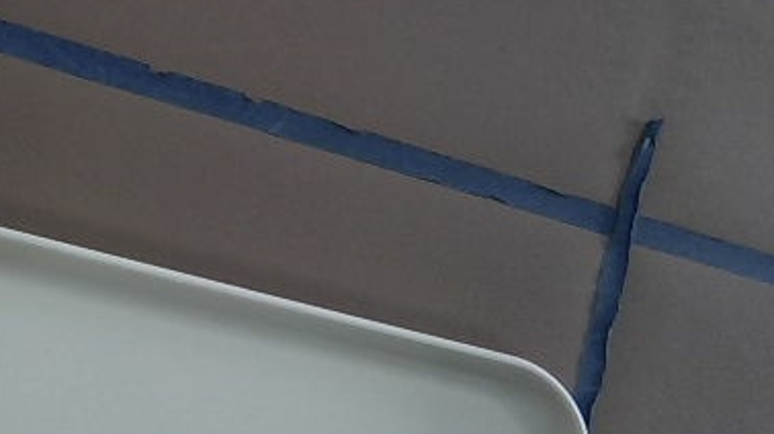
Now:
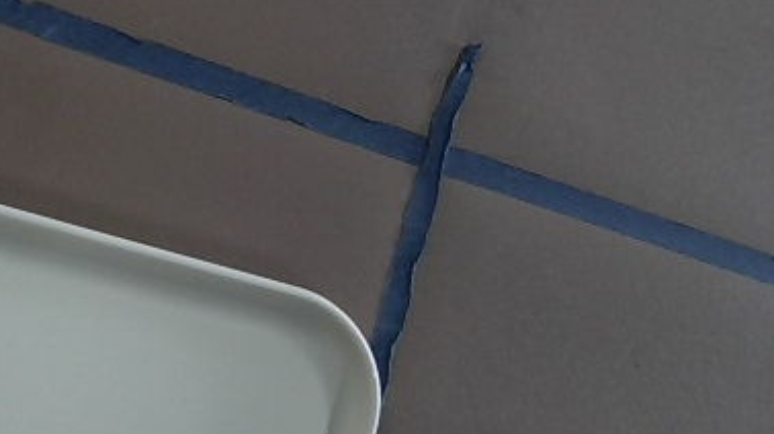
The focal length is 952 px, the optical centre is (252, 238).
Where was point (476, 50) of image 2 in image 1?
[658, 125]
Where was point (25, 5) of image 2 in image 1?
[254, 104]
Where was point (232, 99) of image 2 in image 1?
[439, 181]
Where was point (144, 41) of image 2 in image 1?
[359, 132]
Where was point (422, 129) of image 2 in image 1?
[611, 201]
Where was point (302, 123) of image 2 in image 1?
[502, 201]
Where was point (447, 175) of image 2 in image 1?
[636, 243]
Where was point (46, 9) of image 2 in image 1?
[272, 107]
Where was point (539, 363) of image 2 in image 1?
[727, 418]
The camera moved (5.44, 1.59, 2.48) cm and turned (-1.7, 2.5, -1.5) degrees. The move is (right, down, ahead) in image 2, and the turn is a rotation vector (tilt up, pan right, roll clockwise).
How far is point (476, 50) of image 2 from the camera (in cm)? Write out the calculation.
Match in image 1: (658, 125)
Lens distortion: small
With the camera's turn undone = (658, 125) rotated by (1.7, -2.5, 1.5) degrees = (614, 108)
Shift in x = 614 − 476 = 138 px
Pixels from centre = 614 − 252 = 362 px
Depth = (focal length × move right − pixels from centre × move ahead) / shift = (952 × 5.44 − 362 × 2.48) / 138 = (5178.88 − 897.76) / 138 = 4281.12 / 138 = 31.0 cm
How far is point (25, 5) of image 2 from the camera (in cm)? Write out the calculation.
Match in image 1: (254, 104)
Lens distortion: small
With the camera's turn undone = (254, 104) rotated by (1.7, -2.5, 1.5) degrees = (216, 75)
Shift in x = 216 − 25 = 191 px
Pixels from centre = 216 − 252 = -36 px
Depth = (focal length × move right − pixels from centre × move ahead) / shift = (952 × 5.44 − (-36) × 2.48) / 191 = (5178.88 − (-89.28)) / 191 = 5268.16 / 191 = 27.6 cm
